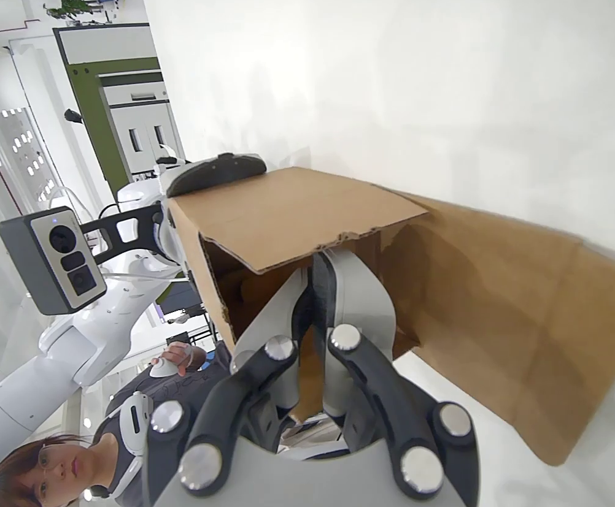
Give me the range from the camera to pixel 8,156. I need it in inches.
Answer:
Approx. 211.8 in.
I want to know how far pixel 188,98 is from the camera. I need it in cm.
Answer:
Approx. 39.9 cm.
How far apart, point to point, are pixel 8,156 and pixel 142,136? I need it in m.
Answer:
Approx. 6.212 m.
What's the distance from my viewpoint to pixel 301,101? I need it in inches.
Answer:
Approx. 6.3 in.
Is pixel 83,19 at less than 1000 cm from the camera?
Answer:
Yes.
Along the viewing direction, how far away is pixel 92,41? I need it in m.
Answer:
Approx. 1.315 m.
